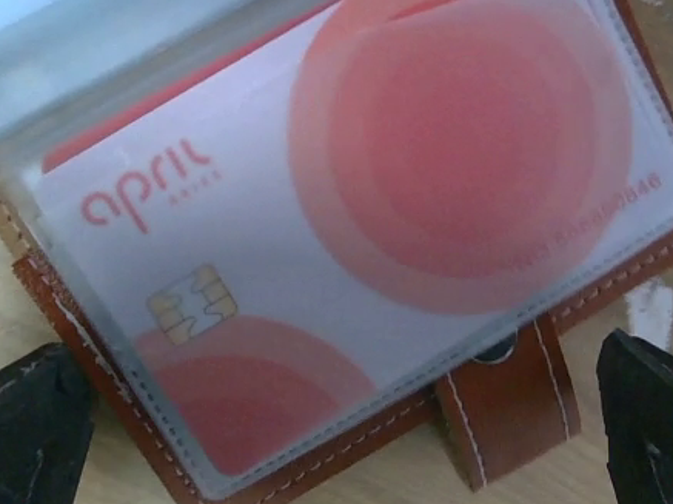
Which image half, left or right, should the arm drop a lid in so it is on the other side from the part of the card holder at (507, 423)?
left
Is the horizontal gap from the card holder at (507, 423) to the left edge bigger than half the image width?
yes
